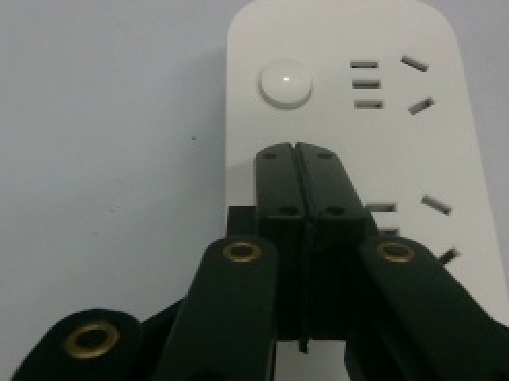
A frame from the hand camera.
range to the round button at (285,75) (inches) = 5
